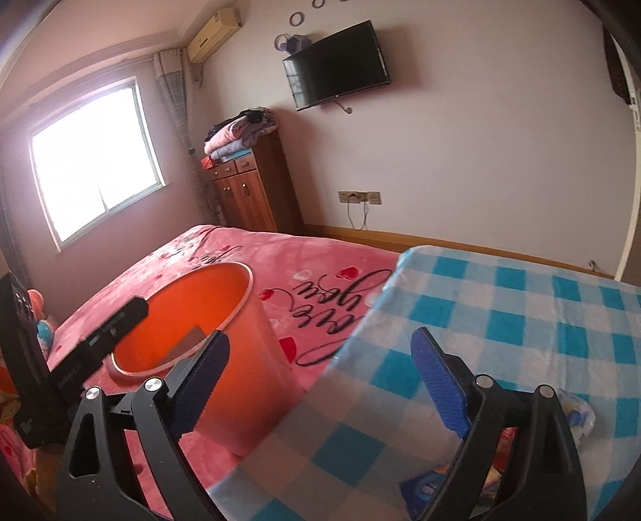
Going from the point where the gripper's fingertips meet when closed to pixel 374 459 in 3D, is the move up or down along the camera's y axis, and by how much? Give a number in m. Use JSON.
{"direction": "down", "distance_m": 0.149}

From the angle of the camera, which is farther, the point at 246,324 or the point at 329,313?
the point at 329,313

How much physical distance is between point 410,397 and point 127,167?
291.5 cm

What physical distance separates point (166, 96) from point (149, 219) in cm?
134.1

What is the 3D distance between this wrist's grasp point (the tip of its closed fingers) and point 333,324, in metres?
0.38

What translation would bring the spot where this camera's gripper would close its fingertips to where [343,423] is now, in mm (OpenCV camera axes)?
(20, 131, 93)

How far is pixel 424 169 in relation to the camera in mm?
1272

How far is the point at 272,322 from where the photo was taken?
21.84 inches

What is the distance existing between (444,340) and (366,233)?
62.52 inches

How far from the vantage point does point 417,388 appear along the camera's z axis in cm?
23.4

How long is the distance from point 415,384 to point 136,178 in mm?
2872

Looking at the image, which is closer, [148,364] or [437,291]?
[148,364]

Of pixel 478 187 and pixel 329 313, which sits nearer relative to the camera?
pixel 329 313

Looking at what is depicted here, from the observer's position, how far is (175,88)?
176.6 cm

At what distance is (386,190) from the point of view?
1521mm

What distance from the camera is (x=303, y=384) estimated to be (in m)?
0.39

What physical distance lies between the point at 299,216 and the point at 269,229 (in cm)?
30.4

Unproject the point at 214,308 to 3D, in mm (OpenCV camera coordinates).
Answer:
(-163, 65, 342)

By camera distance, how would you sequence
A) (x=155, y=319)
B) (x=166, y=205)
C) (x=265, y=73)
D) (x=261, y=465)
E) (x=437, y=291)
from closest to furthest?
(x=261, y=465) → (x=155, y=319) → (x=437, y=291) → (x=265, y=73) → (x=166, y=205)

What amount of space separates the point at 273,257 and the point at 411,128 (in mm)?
1059

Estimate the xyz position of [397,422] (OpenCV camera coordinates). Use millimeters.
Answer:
(76, 160, 207)

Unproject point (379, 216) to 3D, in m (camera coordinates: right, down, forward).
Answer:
(0.395, -0.341, 1.669)

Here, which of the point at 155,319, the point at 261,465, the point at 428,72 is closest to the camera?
the point at 261,465

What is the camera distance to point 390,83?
1.01m

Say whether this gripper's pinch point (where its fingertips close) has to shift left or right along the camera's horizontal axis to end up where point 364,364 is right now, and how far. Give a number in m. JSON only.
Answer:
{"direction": "right", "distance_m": 0.050}

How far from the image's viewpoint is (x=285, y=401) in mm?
280

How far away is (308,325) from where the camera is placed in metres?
0.52
